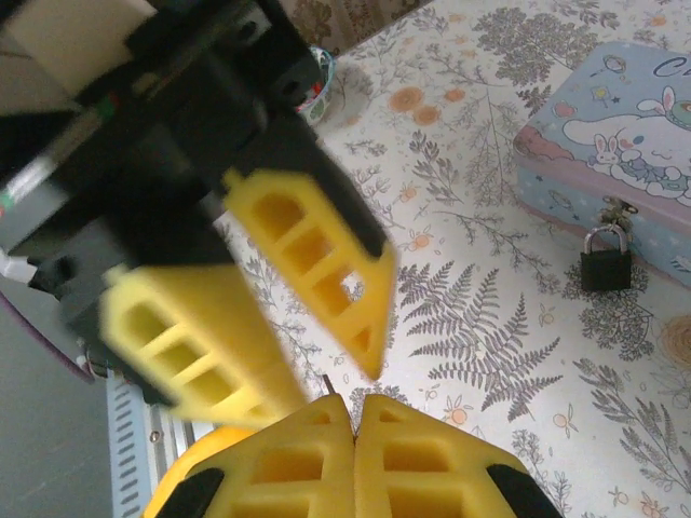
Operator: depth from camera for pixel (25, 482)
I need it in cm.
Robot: Roughly 41.0 cm.
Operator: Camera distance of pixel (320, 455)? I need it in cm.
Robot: Roughly 7.0 cm.
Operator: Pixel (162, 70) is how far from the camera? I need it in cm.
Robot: Roughly 10.2 cm.
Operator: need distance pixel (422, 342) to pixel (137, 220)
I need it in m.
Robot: Roughly 0.267 m.
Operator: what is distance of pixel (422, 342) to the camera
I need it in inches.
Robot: Roughly 13.5 in.
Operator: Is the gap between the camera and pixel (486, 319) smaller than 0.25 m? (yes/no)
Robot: No.
